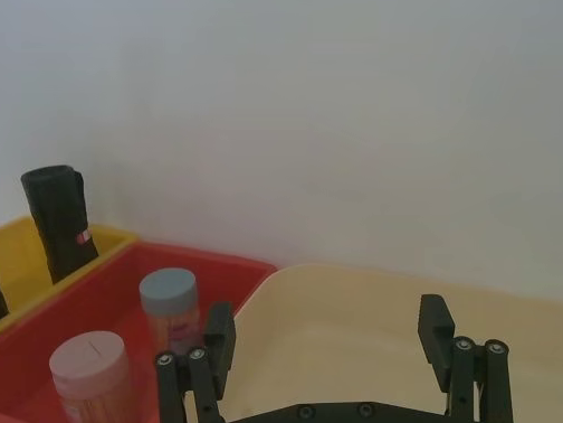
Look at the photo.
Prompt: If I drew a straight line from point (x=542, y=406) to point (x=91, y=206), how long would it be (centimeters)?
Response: 51.7 cm

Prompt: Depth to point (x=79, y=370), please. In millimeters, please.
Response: 301 mm

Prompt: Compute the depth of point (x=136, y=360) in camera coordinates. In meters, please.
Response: 0.420 m

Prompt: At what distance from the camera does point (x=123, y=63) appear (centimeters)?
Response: 45.1 cm

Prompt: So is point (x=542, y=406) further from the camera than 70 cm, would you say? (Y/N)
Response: N

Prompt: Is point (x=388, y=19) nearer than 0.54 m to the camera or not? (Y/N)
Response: Y

